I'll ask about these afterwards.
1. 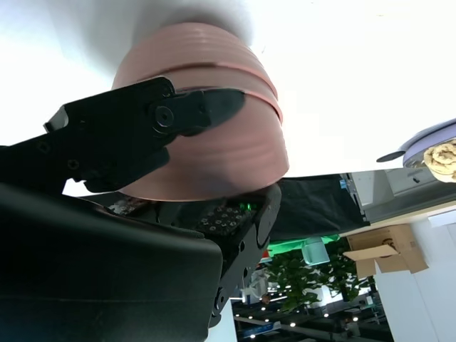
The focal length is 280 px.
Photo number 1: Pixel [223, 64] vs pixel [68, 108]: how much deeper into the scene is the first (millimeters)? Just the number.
69
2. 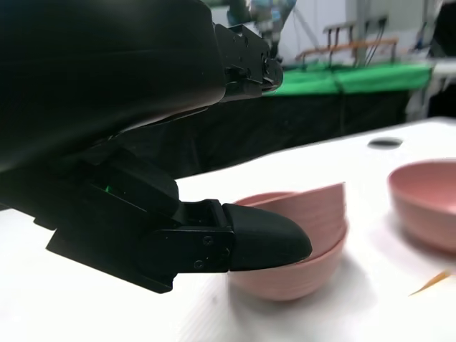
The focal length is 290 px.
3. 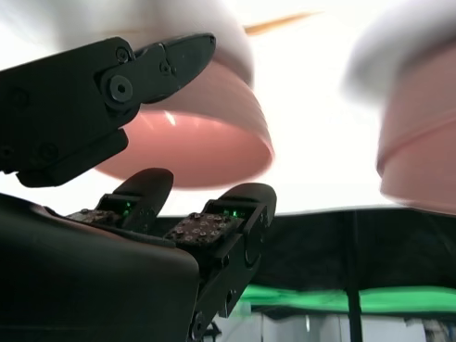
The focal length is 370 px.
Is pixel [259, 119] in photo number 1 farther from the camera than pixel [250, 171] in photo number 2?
no
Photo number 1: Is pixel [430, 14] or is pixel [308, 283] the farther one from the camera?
pixel [308, 283]
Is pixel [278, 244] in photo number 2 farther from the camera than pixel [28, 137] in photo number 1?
no
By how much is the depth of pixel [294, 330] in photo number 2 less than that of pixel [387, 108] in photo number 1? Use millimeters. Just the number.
180
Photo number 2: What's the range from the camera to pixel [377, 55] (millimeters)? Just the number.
1267
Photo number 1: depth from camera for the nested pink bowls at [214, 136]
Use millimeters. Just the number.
123
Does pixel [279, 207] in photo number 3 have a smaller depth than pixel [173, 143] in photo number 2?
yes
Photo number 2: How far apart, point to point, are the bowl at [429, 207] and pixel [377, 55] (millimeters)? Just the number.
1280
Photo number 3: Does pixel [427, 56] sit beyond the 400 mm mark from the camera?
no
